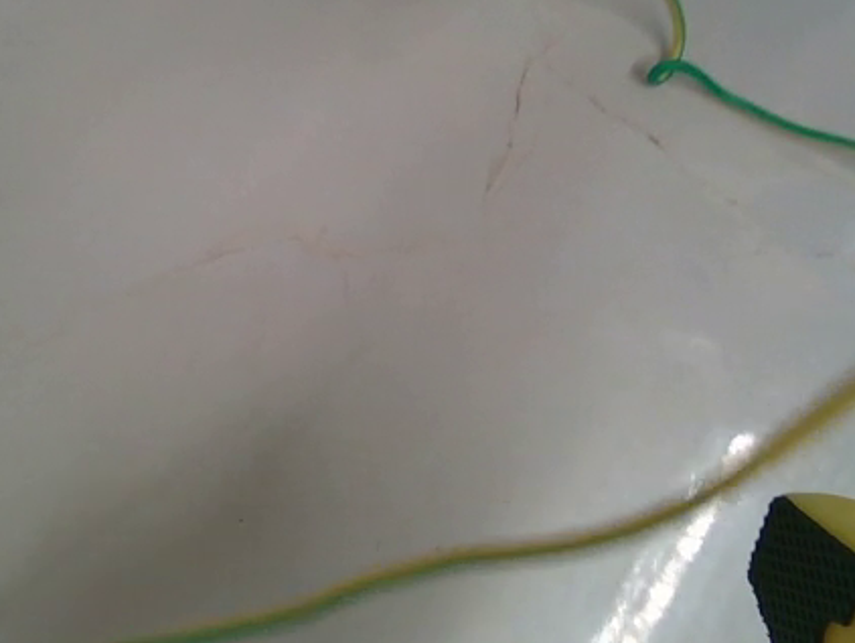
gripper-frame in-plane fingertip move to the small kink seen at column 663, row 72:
right 7.5 cm, then up 2.5 cm
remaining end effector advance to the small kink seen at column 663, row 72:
12.6 cm
